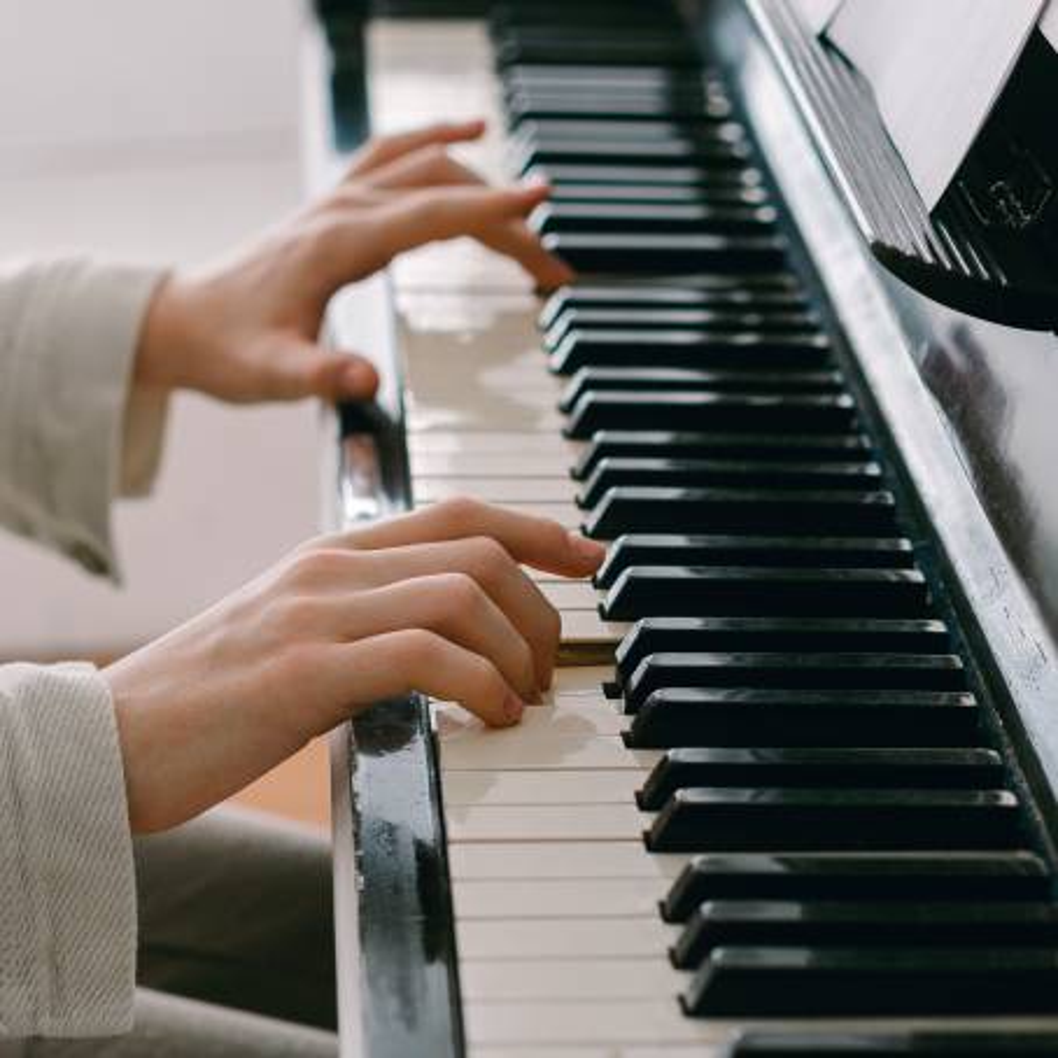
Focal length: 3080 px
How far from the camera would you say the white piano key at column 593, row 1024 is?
Approximately 68.7 centimeters
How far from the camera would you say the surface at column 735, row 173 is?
Approximately 107.5 centimeters
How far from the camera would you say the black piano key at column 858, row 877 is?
Approximately 72.0 centimeters
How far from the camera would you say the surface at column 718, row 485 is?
Approximately 87.6 centimeters
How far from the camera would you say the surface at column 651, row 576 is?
Approximately 82.1 centimeters
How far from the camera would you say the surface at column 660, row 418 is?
Approximately 91.4 centimeters
